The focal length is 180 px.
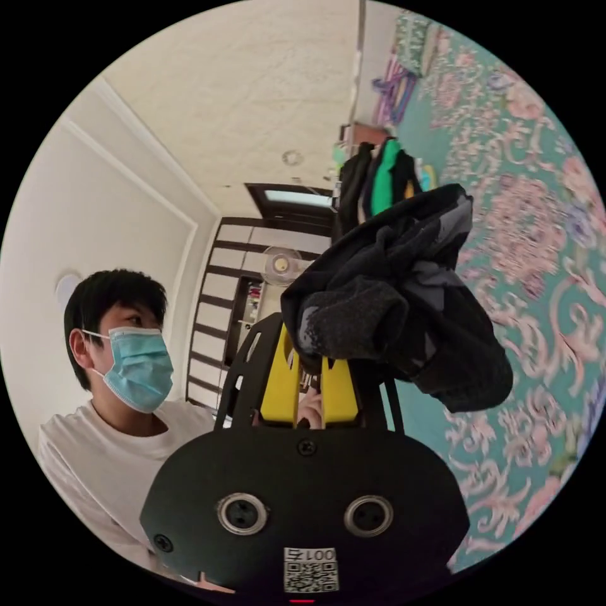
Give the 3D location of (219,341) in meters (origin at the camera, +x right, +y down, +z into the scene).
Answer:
(-1.575, 0.601, 3.043)

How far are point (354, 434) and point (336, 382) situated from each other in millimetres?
26

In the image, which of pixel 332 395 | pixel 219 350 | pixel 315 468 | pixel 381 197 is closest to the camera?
pixel 315 468

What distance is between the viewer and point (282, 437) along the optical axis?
0.152ft

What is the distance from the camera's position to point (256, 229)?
3207 millimetres

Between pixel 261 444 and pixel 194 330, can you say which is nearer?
pixel 261 444

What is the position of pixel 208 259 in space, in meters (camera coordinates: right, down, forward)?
(-1.952, -1.016, 3.215)

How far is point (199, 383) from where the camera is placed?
9.574ft

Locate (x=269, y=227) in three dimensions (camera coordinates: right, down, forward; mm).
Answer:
(-691, -1585, 3199)

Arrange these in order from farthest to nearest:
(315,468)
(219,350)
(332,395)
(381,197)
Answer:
(219,350) > (381,197) > (332,395) > (315,468)

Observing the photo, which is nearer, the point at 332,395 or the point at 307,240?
the point at 332,395

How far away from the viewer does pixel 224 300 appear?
3.130 m

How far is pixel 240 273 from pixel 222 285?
16.94 inches

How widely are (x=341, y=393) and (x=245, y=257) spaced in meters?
3.463

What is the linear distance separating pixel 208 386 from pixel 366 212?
363.0 centimetres

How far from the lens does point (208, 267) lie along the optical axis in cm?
319.8

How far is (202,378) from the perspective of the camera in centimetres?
293.8

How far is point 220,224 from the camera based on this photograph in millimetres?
3279

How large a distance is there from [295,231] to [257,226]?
76.2 centimetres

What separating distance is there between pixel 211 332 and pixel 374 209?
11.023ft

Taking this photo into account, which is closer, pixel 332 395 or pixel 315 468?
pixel 315 468

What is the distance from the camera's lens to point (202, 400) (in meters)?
2.867

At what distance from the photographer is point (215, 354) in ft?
9.882
